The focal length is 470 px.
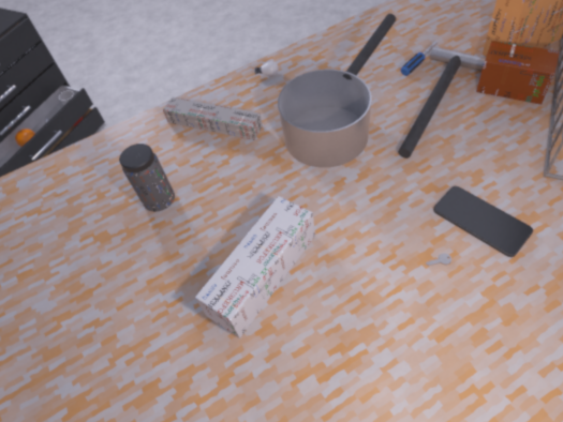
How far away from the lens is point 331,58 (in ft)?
3.467

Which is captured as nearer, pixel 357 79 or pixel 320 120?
pixel 357 79

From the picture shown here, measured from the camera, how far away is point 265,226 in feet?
2.373

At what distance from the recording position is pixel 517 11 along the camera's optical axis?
874mm

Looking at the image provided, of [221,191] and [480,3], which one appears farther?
[480,3]

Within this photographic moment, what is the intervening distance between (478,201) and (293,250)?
324 millimetres

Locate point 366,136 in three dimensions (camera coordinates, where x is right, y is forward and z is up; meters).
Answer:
(0.158, 0.864, 0.139)

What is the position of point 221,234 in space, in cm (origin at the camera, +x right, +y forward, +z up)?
(-10.4, 80.9, -4.0)

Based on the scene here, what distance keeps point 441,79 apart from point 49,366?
0.868m

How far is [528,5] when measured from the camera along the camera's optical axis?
0.864 m

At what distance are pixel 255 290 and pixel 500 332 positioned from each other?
0.349 m

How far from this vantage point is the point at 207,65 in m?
2.387

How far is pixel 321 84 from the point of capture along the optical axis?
35.94 inches

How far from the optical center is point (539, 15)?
0.905 m

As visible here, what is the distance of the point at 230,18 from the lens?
8.596ft

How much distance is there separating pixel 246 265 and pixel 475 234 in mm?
368

